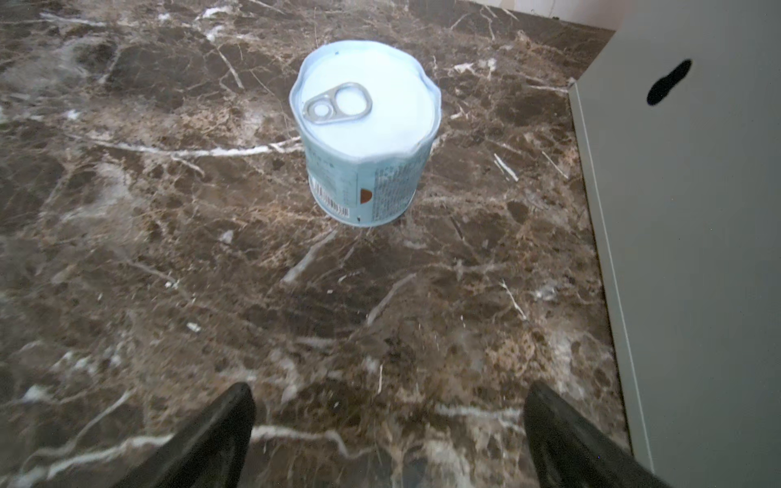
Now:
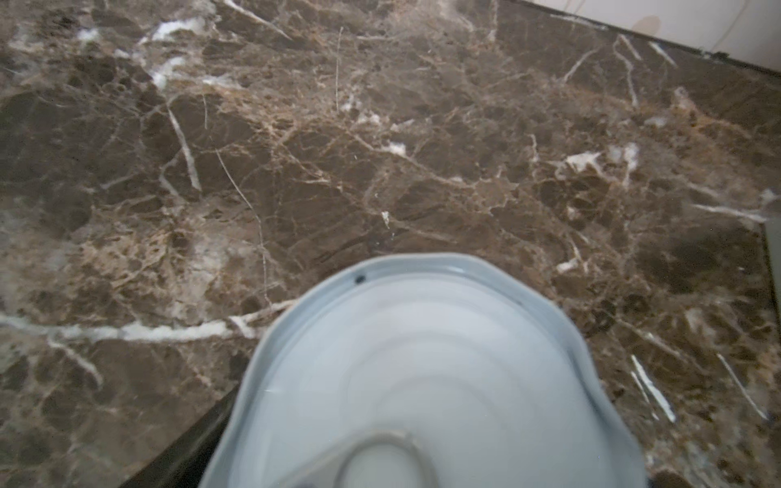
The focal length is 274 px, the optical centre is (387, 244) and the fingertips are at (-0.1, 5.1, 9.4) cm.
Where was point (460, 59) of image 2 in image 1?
[388, 21]
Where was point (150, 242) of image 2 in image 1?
[219, 112]
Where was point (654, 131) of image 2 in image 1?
[505, 52]
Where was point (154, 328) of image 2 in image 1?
[228, 150]
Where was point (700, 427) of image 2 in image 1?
[532, 182]
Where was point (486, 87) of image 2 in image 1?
[404, 34]
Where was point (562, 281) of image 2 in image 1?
[453, 122]
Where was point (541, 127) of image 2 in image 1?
[438, 52]
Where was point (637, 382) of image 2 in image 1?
[497, 164]
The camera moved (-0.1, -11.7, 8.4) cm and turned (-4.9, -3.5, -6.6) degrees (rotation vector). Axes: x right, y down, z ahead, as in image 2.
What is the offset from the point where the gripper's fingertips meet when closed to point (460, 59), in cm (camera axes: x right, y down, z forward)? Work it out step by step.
Same point in image 1: (388, 21)
Lens distortion: small, but non-square pixels can throw off triangulation
Estimated depth ≈ 15.1 cm
Right of the camera ≈ 4.1 cm
Down from the camera ≈ -9.5 cm
From the fingertips = (right, down, depth) - fingertips = (4.1, -9.5, 15.1) - (-0.1, 5.1, 9.4) = (4.2, -14.6, 5.7) cm
Would the fingertips close on that exact spot? no
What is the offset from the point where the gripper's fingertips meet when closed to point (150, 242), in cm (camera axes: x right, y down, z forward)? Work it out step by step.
Same point in image 1: (219, 112)
Lens distortion: small, but non-square pixels can throw off triangulation
Estimated depth ≈ 11.1 cm
Right of the camera = (x - centre x) · depth / focal length = (150 - 387) · 11.1 / 274 = -9.6 cm
Down from the camera = (y - centre y) · depth / focal length = (242 - 244) · 11.1 / 274 = -0.1 cm
From the fingertips = (right, down, depth) - fingertips = (-9.6, -0.1, 11.1) - (-0.1, 5.1, 9.4) = (-9.5, -5.2, 1.7) cm
Would the fingertips close on that exact spot? no
